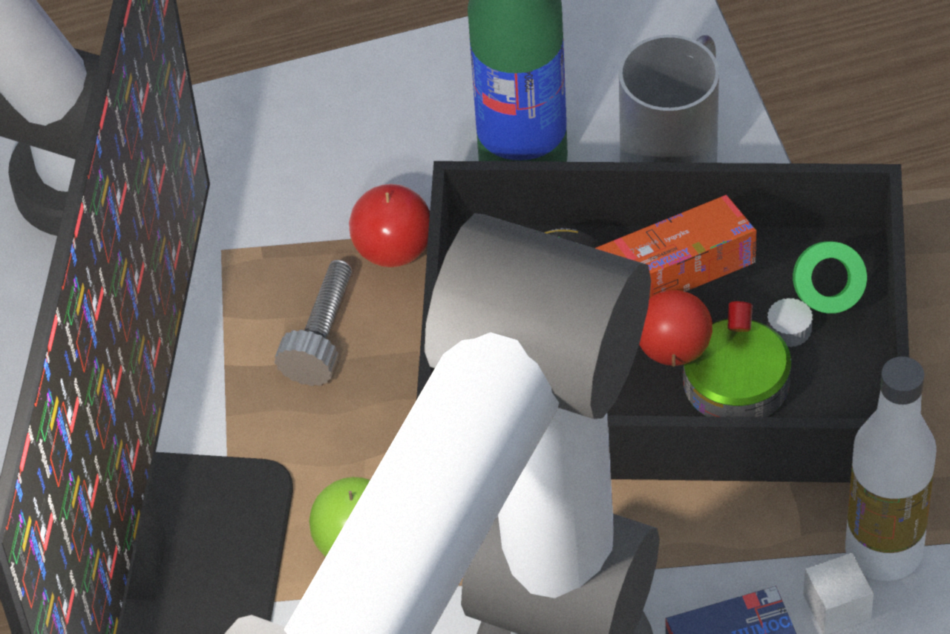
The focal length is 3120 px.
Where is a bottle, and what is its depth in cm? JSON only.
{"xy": [892, 478], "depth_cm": 227.2}
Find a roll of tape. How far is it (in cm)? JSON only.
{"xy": [851, 286], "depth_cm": 250.3}
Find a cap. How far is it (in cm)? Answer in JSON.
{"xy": [790, 321], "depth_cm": 250.9}
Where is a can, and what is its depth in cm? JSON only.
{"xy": [739, 373], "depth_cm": 245.9}
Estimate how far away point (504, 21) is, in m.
2.471
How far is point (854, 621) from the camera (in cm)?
235.9
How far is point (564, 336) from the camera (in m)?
1.910
